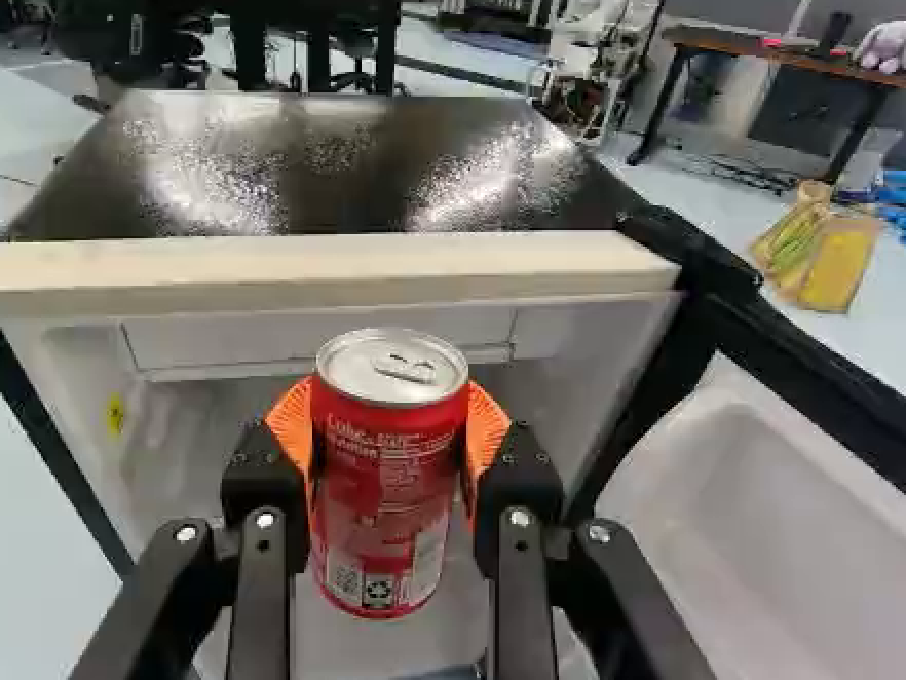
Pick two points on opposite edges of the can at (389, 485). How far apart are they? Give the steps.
Real size ~ 11.4 cm
Edges: (389, 329), (389, 617)
Size in the image = 617 - 329 = 288 px
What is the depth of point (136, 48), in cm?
172.5
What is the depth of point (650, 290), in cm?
32.9
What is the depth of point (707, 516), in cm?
33.1
